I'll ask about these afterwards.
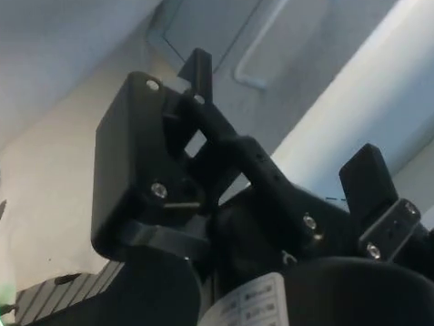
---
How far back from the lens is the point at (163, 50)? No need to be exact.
23 inches
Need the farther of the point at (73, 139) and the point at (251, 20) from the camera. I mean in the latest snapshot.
the point at (73, 139)
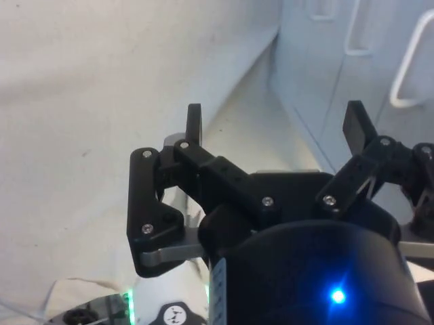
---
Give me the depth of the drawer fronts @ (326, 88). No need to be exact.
17 inches
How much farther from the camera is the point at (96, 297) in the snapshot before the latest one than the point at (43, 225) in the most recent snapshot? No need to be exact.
20 inches
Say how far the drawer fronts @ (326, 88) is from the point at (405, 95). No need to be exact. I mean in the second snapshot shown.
6 inches
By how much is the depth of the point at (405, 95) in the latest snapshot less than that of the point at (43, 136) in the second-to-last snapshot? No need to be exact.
13 inches
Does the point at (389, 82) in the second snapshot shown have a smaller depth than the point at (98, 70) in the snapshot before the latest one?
yes
